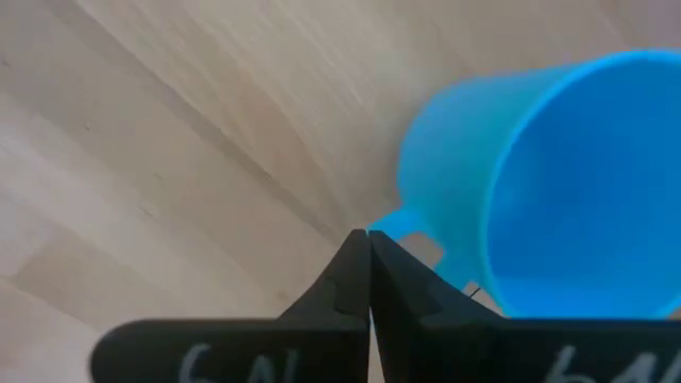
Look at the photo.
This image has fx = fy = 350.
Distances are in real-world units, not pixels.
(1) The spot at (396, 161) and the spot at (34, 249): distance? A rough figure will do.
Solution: 22 cm or so.
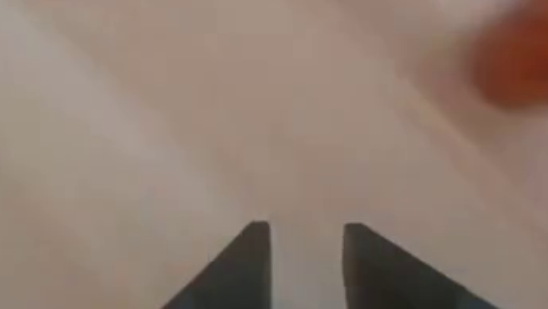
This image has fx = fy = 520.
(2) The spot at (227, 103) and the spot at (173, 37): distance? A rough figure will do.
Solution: 4 cm or so.
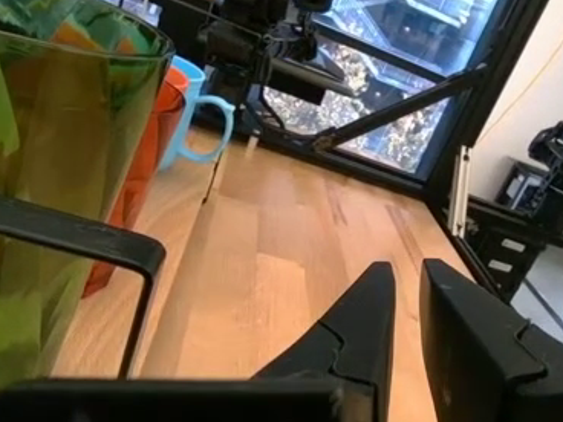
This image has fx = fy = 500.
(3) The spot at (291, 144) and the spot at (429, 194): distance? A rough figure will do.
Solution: 24 cm or so.
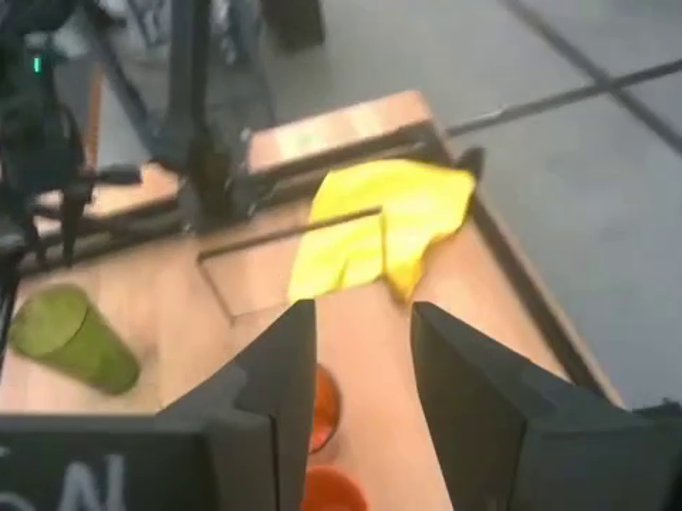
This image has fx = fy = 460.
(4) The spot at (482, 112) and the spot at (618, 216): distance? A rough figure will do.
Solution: 73 cm or so.
